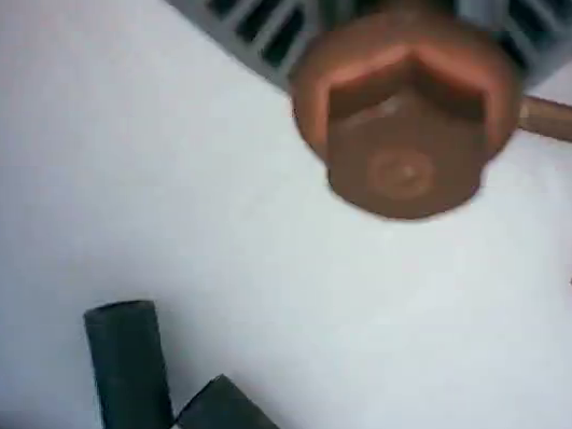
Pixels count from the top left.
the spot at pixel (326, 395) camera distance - 11 inches
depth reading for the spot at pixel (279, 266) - 11 inches
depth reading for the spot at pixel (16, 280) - 11 inches
